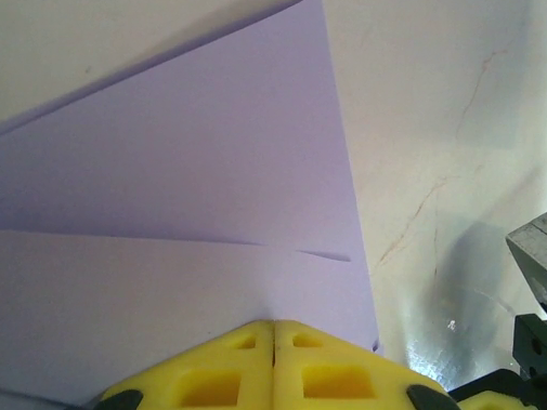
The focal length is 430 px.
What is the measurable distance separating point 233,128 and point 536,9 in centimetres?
17.1

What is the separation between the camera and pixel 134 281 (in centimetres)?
6.9

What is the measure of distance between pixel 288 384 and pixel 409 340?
0.343 ft

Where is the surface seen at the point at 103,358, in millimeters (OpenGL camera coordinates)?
(-27, -24, -68)

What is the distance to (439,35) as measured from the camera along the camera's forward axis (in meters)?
0.122

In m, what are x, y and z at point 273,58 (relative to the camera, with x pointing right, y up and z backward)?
(0.000, 0.027, -0.079)

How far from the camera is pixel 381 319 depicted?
0.448 ft

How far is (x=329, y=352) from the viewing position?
76mm

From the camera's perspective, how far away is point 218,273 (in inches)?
3.22

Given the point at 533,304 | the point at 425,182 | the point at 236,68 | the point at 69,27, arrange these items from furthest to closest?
the point at 533,304
the point at 425,182
the point at 236,68
the point at 69,27

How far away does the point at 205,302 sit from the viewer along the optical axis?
81 millimetres

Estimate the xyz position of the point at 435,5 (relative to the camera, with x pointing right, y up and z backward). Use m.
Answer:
(0.046, 0.056, -0.117)

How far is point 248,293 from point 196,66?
0.047 meters

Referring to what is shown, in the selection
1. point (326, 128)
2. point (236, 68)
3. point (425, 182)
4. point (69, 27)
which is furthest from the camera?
point (425, 182)

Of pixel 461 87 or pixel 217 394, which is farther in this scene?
pixel 461 87

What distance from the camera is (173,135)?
0.222 ft

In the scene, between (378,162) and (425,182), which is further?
(425,182)

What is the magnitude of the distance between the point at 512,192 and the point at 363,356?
17.3 cm

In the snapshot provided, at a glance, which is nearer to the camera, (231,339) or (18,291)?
(18,291)

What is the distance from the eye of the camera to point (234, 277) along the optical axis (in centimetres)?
8.5

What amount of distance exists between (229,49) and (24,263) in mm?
45

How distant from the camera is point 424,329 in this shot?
165 mm

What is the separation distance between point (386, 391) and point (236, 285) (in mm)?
34
